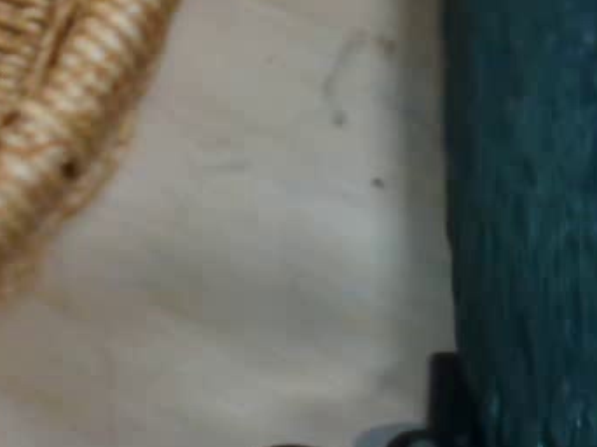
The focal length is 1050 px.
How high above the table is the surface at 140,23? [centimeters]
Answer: It's 7.4cm up.
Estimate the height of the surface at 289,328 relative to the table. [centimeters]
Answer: It's 0.0cm up.
